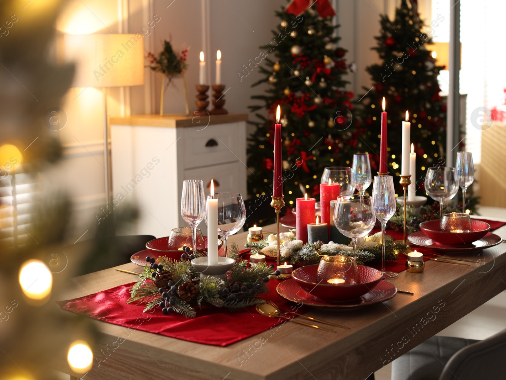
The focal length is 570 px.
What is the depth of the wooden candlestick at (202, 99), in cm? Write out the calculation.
Edges: (203, 84), (201, 115)
Real size ≈ 18.1 cm
Size in the image = √((203 − 201)² + (115 − 84)²) = 31 px
Distance = focal length × real size ÷ size in the image = 570 × 18.1 ÷ 31 = 332.8 cm
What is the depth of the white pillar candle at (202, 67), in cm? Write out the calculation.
Edges: (202, 51), (202, 84)
Real size ≈ 18.3 cm
Size in the image = 84 − 51 = 33 px
Distance = focal length × real size ÷ size in the image = 570 × 18.3 ÷ 33 = 316.1 cm
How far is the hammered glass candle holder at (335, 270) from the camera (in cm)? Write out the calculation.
Edges: (317, 271), (358, 271)
Real size ≈ 9.0 cm
Size in the image = 358 − 317 = 41 px
Distance = focal length × real size ÷ size in the image = 570 × 9.0 ÷ 41 = 125.1 cm
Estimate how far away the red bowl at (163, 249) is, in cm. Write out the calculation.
Edges: (146, 247), (223, 248)
Real size ≈ 21.5 cm
Size in the image = √((223 − 146)² + (248 − 247)²) = 77 px
Distance = focal length × real size ÷ size in the image = 570 × 21.5 ÷ 77 = 159.2 cm
